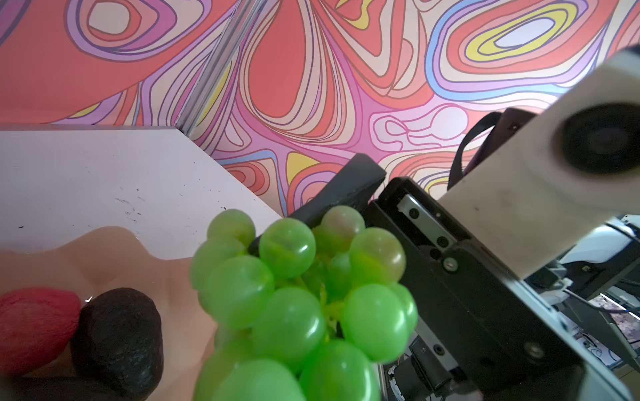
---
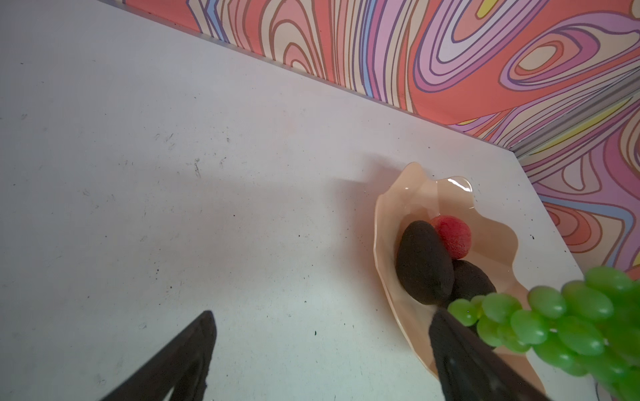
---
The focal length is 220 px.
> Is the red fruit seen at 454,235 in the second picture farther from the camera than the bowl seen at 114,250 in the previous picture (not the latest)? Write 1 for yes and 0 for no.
1
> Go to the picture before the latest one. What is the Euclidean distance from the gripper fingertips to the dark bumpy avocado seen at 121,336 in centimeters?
19.6cm
